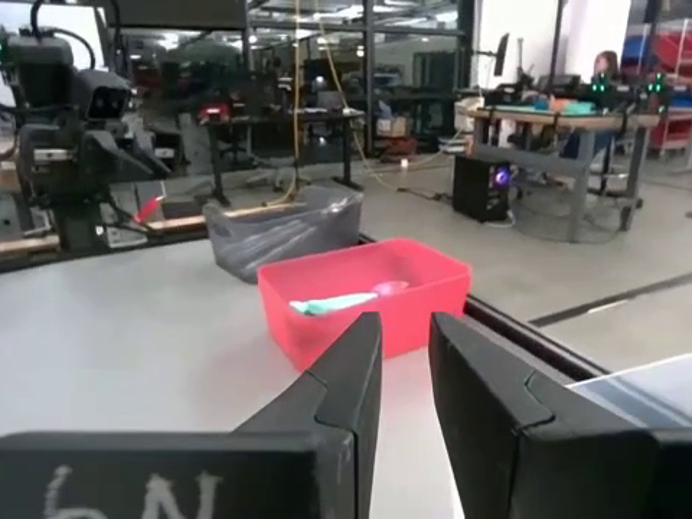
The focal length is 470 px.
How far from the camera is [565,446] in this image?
53mm

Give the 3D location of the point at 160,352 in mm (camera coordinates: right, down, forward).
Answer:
(-155, 78, 403)

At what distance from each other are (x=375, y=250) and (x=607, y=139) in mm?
3276

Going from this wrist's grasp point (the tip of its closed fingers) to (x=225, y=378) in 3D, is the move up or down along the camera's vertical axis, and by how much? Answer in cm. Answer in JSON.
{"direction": "down", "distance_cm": 7.6}

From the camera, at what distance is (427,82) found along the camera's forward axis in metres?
4.29

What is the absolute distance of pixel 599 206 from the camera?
3.42 m

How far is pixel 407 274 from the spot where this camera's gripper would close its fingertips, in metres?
0.41

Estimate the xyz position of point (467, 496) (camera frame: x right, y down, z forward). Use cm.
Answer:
(2.2, 4.2, 8.2)

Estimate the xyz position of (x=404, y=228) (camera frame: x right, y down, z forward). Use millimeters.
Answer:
(392, -207, 3087)

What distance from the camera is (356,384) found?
0.07m

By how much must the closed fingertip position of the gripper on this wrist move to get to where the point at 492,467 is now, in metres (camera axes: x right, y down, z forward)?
(0.006, 0.014, -0.039)

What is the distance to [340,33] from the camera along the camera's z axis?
375.0 cm

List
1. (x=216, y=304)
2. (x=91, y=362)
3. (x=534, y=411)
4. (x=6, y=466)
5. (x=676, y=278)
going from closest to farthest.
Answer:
(x=6, y=466)
(x=534, y=411)
(x=91, y=362)
(x=216, y=304)
(x=676, y=278)

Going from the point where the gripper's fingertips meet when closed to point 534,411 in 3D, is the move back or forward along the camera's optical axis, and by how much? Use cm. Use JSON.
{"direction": "back", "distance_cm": 4.6}

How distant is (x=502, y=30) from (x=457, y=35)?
503mm

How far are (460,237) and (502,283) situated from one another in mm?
675

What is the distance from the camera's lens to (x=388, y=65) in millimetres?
4149

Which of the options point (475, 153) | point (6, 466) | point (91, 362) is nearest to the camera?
point (6, 466)

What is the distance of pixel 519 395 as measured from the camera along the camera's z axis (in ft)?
0.22

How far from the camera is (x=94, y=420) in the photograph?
1.090 ft

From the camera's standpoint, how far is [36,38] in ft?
1.62

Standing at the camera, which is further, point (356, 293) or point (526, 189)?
point (526, 189)

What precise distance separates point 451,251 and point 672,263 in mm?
1247

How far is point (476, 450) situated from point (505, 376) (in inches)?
0.54

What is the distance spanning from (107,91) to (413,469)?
46.7 cm

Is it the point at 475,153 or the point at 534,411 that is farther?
the point at 475,153

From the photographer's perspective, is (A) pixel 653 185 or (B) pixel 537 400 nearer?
(B) pixel 537 400
